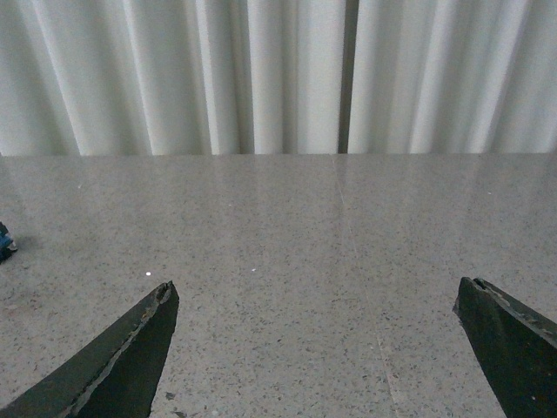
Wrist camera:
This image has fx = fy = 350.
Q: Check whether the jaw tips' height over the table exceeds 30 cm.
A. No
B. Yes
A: A.
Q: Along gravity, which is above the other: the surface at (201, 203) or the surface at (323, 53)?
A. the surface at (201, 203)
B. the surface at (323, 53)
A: B.
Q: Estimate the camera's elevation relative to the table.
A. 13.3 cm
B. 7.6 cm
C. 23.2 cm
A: C.
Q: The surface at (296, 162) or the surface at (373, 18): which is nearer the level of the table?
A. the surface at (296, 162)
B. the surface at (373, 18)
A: A.
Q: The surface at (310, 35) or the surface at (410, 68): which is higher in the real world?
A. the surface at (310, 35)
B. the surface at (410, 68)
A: A.
